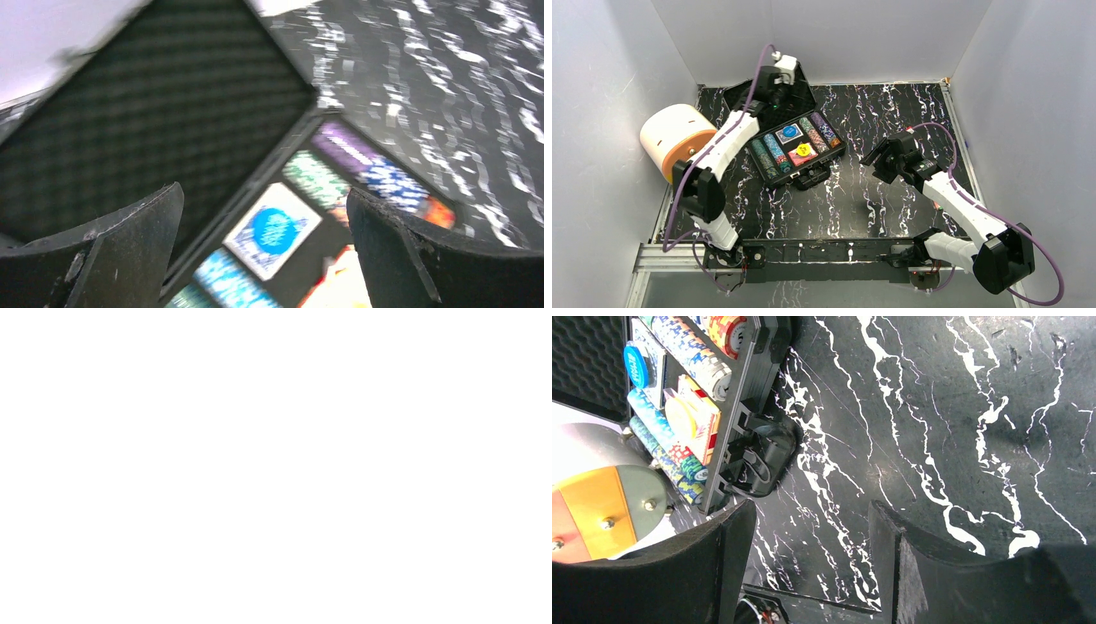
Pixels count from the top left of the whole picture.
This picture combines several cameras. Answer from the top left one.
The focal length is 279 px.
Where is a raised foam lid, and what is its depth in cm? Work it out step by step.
Pixel: (160, 109)
Edge pixels: (78, 71), (216, 214)
Span in the image = √((216 - 78)² + (214 - 71)²) = 199 px
Actual span ≈ 20.2 cm
Depth = focal length × actual span / span in the image = 279 × 20.2 / 199 = 28.3 cm
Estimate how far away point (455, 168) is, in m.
0.371
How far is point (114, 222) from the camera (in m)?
0.091
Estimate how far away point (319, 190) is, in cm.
31.3
